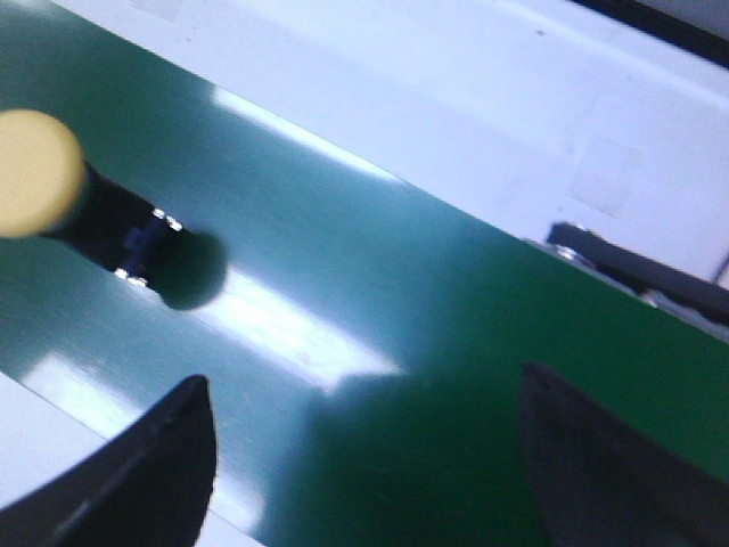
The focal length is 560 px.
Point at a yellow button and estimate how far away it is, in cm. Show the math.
Position in the image: (41, 156)
Endpoints: (42, 113), (42, 231)
Apparent size = 231 - 113 = 118 px
Real size ≈ 3.3 cm
Depth = focal length × real size / apparent size = 560 × 3.3 / 118 = 15.7 cm
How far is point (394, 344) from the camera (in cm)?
21.9
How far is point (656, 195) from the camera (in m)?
0.30
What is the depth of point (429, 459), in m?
0.21
